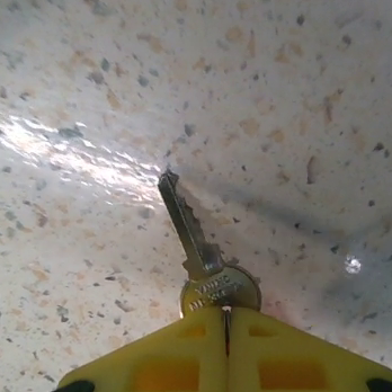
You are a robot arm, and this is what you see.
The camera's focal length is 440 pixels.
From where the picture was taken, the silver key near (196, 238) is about 4.1 inches away.
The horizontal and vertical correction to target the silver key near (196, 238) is 0.3 inches to the left and 0.5 inches up.
